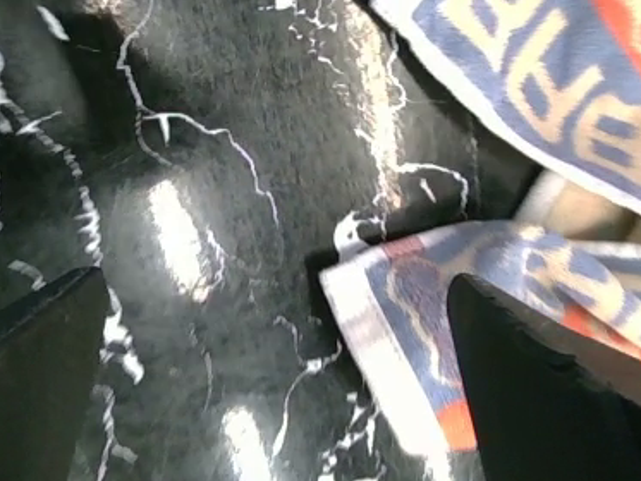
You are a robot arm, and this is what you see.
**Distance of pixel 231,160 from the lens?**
21 centimeters.

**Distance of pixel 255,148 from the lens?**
21 centimeters.

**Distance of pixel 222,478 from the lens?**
25 centimeters.

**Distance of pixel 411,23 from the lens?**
22 centimeters.

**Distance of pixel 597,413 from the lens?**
8 centimeters.

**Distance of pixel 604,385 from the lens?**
9 centimeters.

